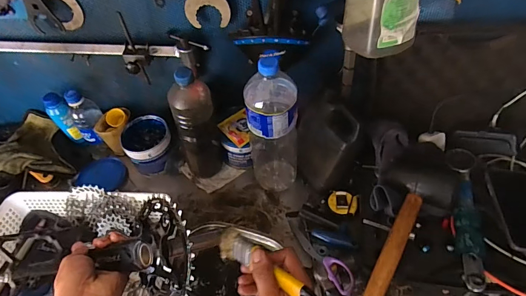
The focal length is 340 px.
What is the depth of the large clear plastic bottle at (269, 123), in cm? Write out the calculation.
Edge pixels: (270, 53), (269, 190)
Actual size ~ 25.0 cm
Apparent size = sqrt((270 - 269)**2 + (190 - 53)**2) = 137 px
Distance from the camera = focal length * actual size / apparent size = 340 * 25.0 / 137 = 62.0 cm
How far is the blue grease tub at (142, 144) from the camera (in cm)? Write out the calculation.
Edge pixels: (146, 115), (146, 175)
Actual size ~ 13.1 cm
Apparent size = 175 - 115 = 60 px
Distance from the camera = focal length * actual size / apparent size = 340 * 13.1 / 60 = 74.2 cm
